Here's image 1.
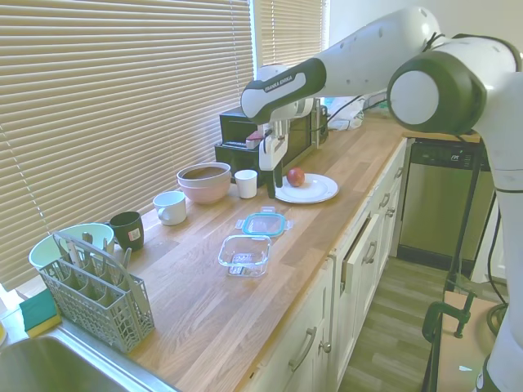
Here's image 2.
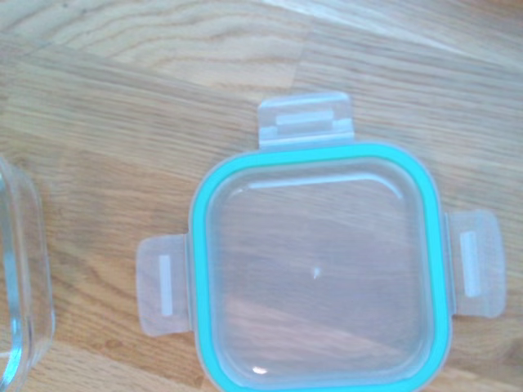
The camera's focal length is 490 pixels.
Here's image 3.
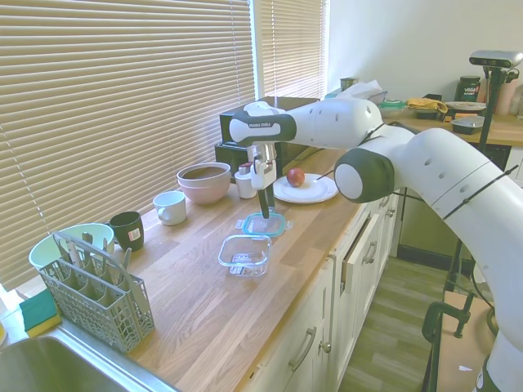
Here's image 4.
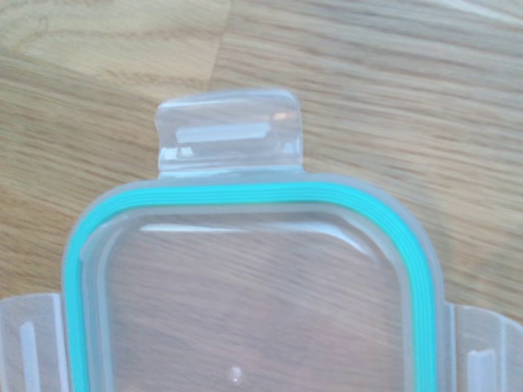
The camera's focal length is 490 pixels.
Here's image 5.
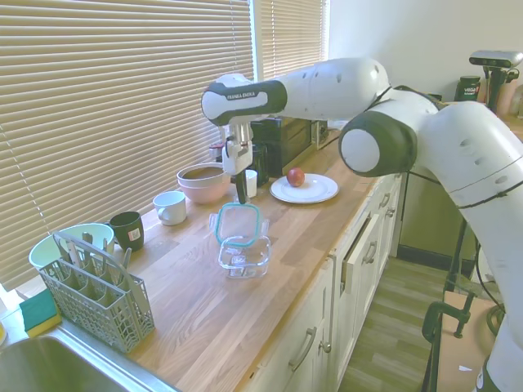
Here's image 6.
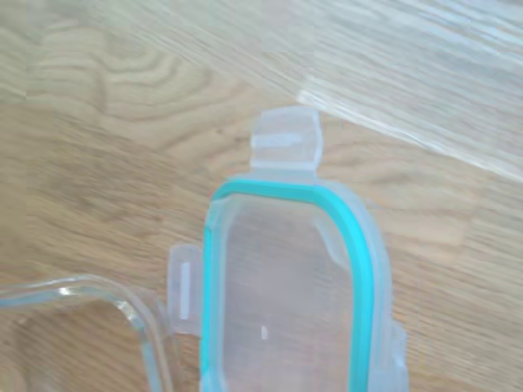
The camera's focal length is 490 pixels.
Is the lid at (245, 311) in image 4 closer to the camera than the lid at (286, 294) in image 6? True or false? True.
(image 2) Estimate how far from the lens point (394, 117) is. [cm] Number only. 25.6
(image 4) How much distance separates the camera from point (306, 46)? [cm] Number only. 15.2
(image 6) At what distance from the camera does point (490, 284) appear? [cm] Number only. 24.0
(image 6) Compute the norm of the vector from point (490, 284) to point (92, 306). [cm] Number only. 21.3
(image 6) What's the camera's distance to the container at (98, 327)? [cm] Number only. 28.1
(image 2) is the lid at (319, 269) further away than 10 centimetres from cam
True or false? True.
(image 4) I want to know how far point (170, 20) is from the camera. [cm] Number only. 16.3
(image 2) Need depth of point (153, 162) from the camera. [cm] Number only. 26.4
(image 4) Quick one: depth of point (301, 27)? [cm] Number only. 15.2
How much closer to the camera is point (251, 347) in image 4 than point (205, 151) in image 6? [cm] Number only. 9.8
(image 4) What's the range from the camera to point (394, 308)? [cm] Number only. 15.2
